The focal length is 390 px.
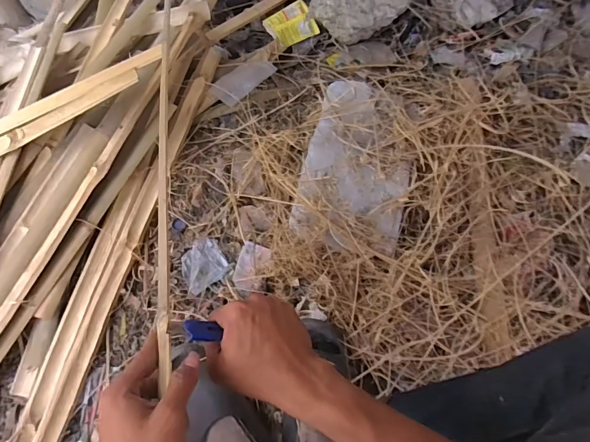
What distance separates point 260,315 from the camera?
390 millimetres

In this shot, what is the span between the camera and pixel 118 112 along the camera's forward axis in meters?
0.750

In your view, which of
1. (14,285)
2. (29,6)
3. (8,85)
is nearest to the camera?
(14,285)

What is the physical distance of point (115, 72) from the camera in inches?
26.96

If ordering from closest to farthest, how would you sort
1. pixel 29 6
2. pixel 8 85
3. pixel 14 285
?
pixel 14 285
pixel 8 85
pixel 29 6

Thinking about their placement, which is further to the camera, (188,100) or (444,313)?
(188,100)

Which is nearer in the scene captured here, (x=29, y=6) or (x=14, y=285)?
(x=14, y=285)

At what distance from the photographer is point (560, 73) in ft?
3.123

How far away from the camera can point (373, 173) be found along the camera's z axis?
746mm

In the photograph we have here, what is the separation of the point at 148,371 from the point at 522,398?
1.310 feet

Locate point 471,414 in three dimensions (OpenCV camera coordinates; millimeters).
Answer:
(200, 222, 505)

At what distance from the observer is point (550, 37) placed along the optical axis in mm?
997

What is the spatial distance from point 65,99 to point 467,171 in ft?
2.549

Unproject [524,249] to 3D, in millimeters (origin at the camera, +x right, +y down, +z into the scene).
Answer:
(373, 43, 708)

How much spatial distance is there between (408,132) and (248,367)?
0.544 metres

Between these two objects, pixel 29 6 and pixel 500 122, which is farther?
pixel 29 6

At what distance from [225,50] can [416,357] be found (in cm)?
80.8

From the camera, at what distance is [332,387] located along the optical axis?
1.235 ft

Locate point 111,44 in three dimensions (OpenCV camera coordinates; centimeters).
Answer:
(-40.7, -39.3, 80.3)

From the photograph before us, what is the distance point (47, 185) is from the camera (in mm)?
716

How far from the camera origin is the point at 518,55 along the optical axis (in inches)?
38.09

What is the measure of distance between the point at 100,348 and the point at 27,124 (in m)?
0.445

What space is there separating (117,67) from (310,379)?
0.635 metres
